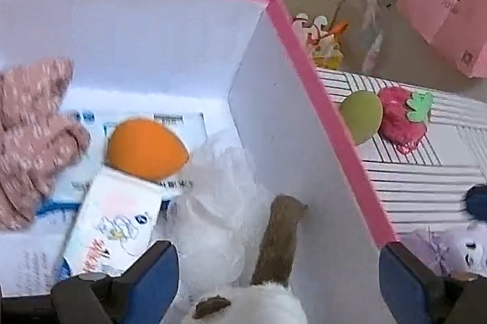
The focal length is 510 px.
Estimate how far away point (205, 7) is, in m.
0.336
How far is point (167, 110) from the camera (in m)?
0.375
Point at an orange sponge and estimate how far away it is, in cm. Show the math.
Position in the image: (145, 150)
Opposite edges: (110, 136), (185, 163)
Span in pixels = sqrt((185 - 110)**2 + (163 - 136)**2) = 80 px
Real span ~ 4.7 cm
Depth = focal length * real span / span in pixels = 510 * 4.7 / 80 = 30.0 cm
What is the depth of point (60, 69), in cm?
28.2
